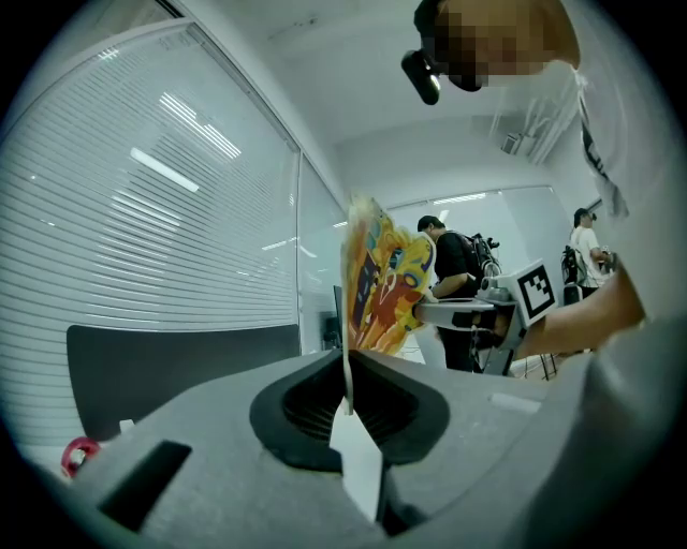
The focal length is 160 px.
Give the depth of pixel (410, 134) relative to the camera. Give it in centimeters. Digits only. 223.2
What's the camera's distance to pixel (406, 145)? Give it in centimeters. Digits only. 223.6
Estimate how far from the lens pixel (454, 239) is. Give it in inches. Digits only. 26.6
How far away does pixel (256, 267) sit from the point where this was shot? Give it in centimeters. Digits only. 64.7
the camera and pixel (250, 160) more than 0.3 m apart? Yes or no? Yes
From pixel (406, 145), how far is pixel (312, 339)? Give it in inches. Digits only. 123.6
